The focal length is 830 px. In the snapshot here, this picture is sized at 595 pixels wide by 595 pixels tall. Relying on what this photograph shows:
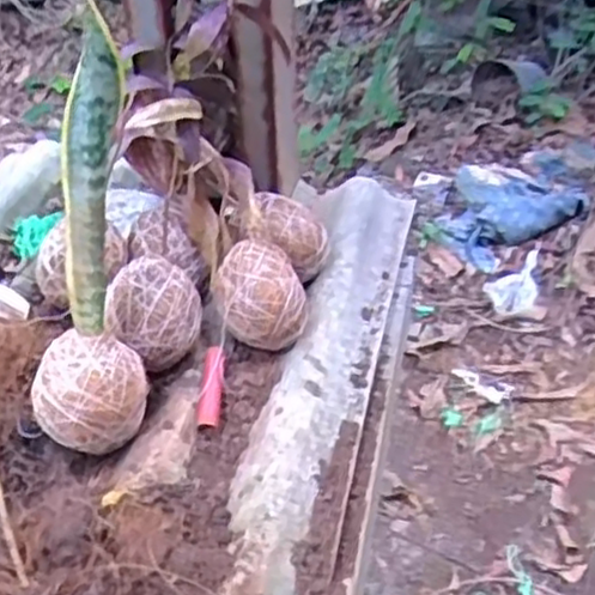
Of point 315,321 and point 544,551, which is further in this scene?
point 544,551

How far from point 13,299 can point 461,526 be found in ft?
2.960

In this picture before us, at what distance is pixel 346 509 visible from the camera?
0.488 meters

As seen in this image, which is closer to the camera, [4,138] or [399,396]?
[399,396]

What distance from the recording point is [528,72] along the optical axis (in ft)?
7.130

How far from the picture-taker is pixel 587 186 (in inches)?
70.64

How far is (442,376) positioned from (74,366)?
3.586ft

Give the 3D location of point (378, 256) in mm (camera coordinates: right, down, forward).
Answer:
(65, -32, 657)

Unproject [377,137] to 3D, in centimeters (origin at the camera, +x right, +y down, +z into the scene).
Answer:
(21.8, -43.6, 223.7)

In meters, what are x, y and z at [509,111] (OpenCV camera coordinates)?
(0.538, -0.471, 2.075)

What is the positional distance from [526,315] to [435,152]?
58.4cm

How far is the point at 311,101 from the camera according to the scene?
2.688 meters

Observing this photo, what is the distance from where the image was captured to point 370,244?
0.657 metres

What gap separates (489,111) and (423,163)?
24.2 centimetres

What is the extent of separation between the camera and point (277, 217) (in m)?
0.594

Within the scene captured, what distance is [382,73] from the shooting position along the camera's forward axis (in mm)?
2533

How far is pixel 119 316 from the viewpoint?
0.524 m

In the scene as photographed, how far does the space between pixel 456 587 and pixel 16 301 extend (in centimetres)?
86.9

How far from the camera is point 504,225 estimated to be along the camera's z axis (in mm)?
1733

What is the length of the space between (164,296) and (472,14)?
2080mm

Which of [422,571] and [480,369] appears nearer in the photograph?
[422,571]

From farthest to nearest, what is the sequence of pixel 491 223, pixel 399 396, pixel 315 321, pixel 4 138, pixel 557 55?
pixel 4 138
pixel 557 55
pixel 491 223
pixel 399 396
pixel 315 321

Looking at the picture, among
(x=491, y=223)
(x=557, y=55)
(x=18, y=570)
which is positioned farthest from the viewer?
(x=557, y=55)
